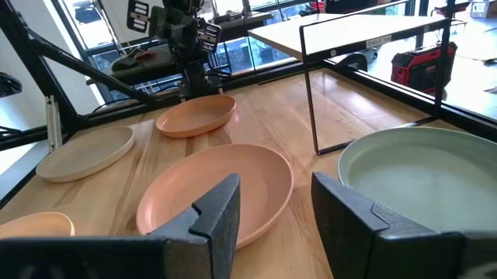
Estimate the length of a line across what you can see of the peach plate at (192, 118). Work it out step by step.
Real size ≈ 17.9 cm
Opposite edges: (158, 129), (235, 103)
Apparent size = √((235 - 158)² + (129 - 103)²) = 81 px
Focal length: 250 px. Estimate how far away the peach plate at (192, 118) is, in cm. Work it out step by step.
Distance from the camera = focal length · real size / apparent size = 250 · 17.9 / 81 = 55.2 cm
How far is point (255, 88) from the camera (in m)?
0.693
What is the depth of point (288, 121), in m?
0.490
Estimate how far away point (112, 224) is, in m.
0.335
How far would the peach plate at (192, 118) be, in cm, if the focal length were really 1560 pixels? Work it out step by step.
Distance from the camera = focal length · real size / apparent size = 1560 · 17.9 / 81 = 344.7 cm
